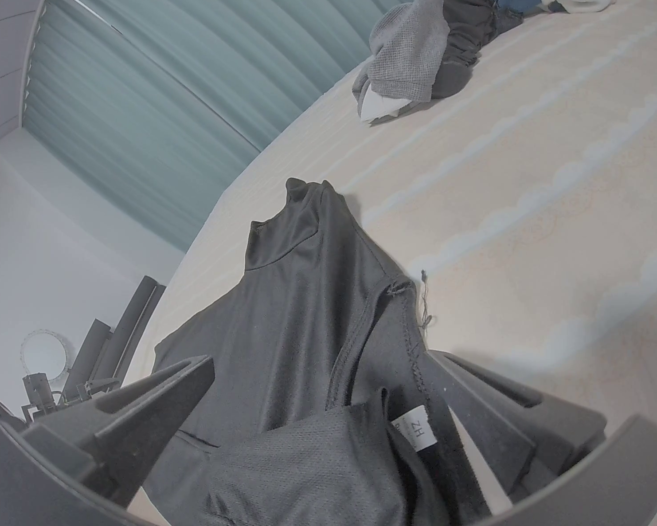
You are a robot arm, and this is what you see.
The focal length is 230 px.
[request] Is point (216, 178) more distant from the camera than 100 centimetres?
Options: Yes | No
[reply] Yes
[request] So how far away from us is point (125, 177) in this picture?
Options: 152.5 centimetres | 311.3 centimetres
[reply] 152.5 centimetres
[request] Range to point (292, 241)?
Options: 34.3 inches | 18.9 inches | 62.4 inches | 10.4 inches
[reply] 10.4 inches
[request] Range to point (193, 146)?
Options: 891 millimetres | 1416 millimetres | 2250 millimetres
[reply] 1416 millimetres
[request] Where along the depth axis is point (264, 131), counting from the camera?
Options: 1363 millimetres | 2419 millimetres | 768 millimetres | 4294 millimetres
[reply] 1363 millimetres
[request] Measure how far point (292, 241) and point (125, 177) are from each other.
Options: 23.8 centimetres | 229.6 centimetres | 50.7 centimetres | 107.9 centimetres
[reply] 229.6 centimetres
